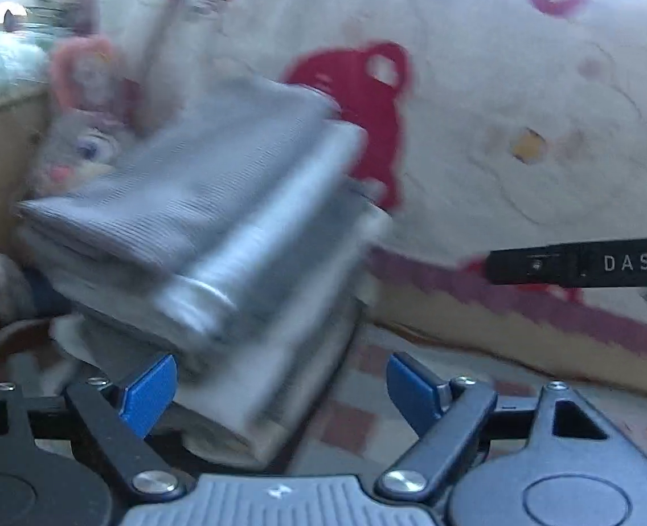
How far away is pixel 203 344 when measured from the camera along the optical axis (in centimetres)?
24.3

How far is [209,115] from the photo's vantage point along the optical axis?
1.186ft

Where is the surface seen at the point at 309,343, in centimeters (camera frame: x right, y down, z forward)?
(-1.1, 6.3, 33.4)

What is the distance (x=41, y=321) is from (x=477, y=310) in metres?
0.629

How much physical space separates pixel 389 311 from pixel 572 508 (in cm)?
61.2

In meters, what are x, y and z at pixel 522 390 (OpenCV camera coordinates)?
(0.285, 0.177, 0.538)

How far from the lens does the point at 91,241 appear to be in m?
0.240

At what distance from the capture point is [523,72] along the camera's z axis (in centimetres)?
44.9

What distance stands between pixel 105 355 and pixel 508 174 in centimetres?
48.7

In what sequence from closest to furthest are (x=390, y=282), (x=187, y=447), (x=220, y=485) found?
1. (x=220, y=485)
2. (x=187, y=447)
3. (x=390, y=282)

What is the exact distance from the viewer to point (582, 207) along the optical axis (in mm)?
472

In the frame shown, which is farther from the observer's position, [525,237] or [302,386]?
[525,237]

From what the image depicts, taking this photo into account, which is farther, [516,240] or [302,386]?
[516,240]

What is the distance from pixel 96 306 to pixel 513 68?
51.5 cm

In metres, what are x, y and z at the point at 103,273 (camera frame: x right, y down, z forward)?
(-0.145, 0.007, 0.256)

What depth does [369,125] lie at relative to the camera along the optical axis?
54.8cm

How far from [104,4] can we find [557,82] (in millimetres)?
842

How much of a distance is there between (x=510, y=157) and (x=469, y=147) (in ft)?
0.177

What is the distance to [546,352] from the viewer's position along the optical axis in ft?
1.883

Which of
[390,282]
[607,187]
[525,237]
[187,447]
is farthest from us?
[390,282]

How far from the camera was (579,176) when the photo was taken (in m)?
0.460

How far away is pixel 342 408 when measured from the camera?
51.0cm

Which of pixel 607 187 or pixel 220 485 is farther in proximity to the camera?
pixel 607 187
